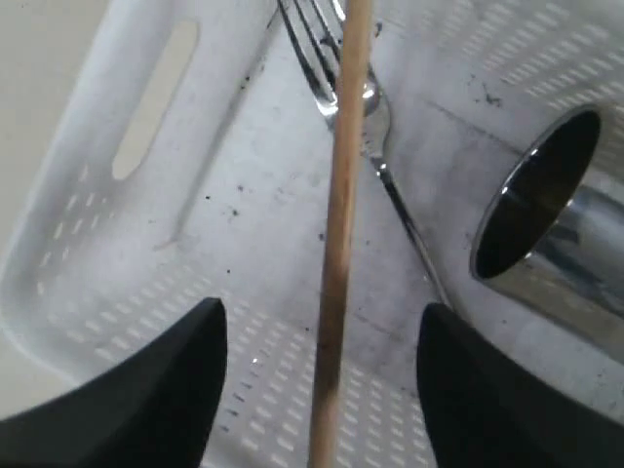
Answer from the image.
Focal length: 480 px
is the point at (x=404, y=235) closer than 12 centimeters to the camera
[a] Yes
[b] No
=> [b]
Depth-wise, the fork at (x=376, y=117) or the basket at (x=79, y=244): which comes first?
[a] the basket
[b] the fork
=> [a]
What is the distance between the basket at (x=79, y=244) and the fork at (x=376, y=117), measured point to point?
[a] 11.5 centimeters
[b] 7.5 centimeters
=> [a]
The point at (x=314, y=207) or the point at (x=527, y=18), which one's closer?
[a] the point at (x=314, y=207)
[b] the point at (x=527, y=18)
=> [b]
